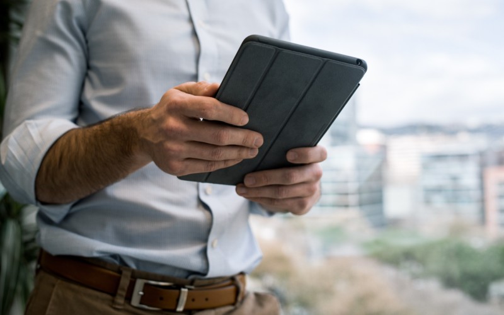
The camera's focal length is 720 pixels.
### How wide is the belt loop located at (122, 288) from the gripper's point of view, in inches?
0.5 inches

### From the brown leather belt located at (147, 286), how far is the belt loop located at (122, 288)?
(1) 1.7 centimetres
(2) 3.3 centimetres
(2) 3.3 centimetres

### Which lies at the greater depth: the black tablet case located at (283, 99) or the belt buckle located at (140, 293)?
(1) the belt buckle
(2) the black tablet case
(1) the belt buckle

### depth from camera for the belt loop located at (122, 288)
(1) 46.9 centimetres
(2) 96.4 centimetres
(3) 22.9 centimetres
(2) 96.4 centimetres

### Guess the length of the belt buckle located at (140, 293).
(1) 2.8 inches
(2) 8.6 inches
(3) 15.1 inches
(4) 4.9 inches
(1) 2.8 inches

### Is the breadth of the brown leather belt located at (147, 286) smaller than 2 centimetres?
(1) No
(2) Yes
(1) No

